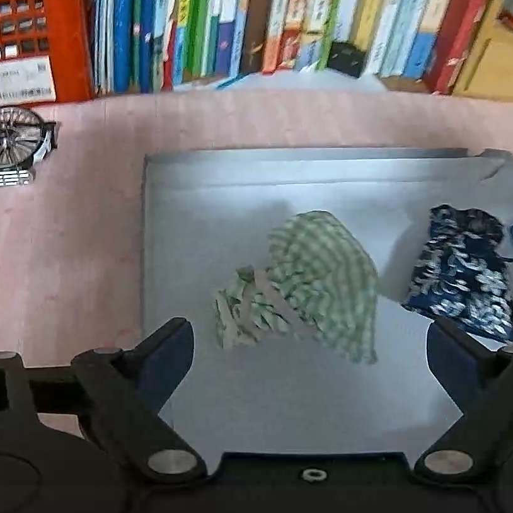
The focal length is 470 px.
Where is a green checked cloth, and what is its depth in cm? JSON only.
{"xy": [317, 285], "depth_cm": 22.9}
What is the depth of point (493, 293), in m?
0.272
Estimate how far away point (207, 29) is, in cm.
38.7
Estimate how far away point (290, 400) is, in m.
0.236
